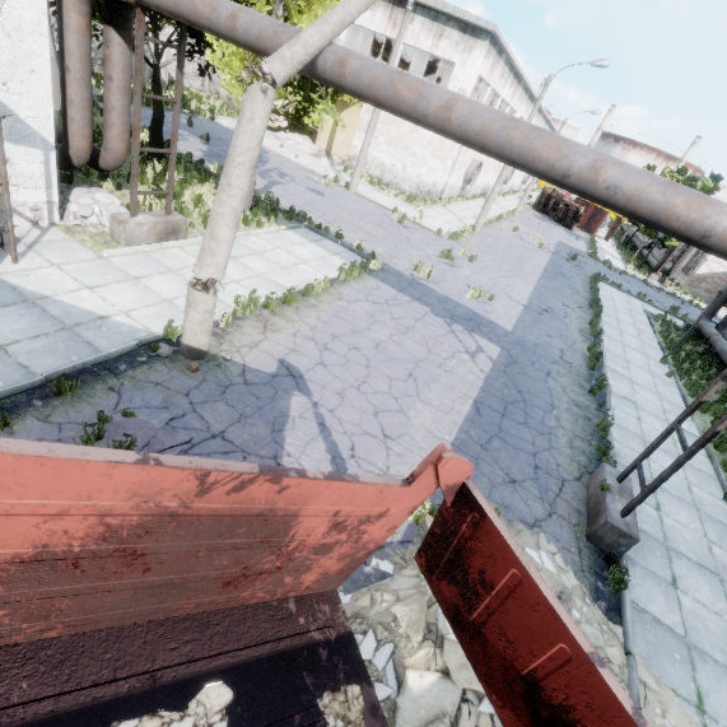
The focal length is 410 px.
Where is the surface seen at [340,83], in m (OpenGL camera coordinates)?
(-0.35, 4.43, -6.37)

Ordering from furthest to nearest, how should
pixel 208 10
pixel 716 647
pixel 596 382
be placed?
pixel 596 382 > pixel 208 10 > pixel 716 647

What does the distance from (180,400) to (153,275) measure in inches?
163

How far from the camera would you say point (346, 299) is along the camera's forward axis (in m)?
11.7

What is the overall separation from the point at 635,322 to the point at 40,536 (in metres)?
25.4

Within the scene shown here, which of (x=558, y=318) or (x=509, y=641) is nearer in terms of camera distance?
(x=509, y=641)

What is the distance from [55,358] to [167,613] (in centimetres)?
558

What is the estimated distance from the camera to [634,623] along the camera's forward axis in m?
6.11

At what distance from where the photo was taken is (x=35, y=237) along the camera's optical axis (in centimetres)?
902

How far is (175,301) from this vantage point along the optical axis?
29.0 feet

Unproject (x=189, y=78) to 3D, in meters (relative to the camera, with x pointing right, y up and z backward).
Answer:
(-14.39, 23.65, -33.75)

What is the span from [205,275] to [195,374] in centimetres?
177

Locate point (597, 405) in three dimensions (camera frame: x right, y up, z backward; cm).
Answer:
(680, -121, -1164)

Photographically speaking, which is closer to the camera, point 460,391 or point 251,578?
point 251,578

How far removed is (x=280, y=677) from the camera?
2787mm

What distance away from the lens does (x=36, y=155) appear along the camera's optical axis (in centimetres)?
875

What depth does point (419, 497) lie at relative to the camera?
3151 millimetres

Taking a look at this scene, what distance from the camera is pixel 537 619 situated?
2689 millimetres

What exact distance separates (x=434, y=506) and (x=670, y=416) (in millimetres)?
10860

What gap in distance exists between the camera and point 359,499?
2753mm

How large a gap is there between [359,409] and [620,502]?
509 cm

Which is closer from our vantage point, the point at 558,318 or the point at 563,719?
the point at 563,719

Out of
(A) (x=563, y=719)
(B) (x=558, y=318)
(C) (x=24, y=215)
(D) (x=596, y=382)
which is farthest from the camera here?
(B) (x=558, y=318)
